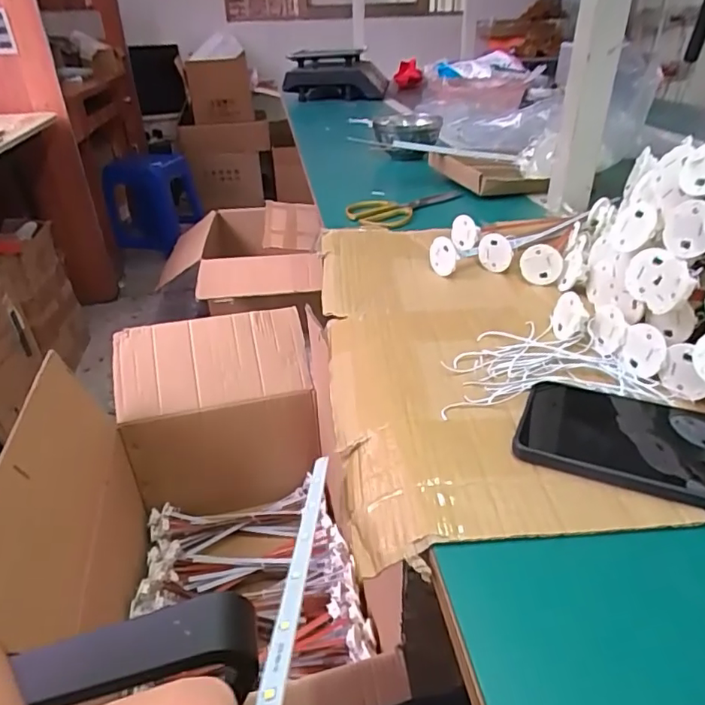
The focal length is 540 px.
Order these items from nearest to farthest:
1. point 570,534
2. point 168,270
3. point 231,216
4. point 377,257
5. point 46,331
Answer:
point 570,534 < point 377,257 < point 46,331 < point 168,270 < point 231,216

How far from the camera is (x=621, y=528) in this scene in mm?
286

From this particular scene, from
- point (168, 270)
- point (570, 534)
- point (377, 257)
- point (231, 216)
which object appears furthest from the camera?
point (231, 216)

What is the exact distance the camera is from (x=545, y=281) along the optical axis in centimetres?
52.7

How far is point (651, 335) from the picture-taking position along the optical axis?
38.7cm

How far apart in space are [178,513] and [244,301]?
29.55 inches

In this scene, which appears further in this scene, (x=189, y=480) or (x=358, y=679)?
(x=189, y=480)

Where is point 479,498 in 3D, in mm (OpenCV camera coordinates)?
(73, 84, 308)

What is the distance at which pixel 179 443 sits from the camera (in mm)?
1146

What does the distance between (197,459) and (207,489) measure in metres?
0.078

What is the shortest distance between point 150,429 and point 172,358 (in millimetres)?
154

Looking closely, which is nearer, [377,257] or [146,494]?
[377,257]

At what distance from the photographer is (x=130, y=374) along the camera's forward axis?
1.122m

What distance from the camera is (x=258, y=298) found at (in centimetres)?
172.2

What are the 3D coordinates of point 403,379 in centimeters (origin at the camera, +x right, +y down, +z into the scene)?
(3.9, 2.1, 41.5)

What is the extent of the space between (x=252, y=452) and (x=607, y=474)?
95.9 centimetres

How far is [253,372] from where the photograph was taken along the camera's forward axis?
116.0 cm

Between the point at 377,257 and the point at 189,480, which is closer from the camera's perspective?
the point at 377,257

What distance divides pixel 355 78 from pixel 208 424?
124.3 cm

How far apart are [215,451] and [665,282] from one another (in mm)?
981

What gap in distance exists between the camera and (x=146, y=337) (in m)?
1.156

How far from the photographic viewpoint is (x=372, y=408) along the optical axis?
401mm

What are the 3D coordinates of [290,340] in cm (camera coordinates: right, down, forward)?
(-13.9, -2.8, 120.4)
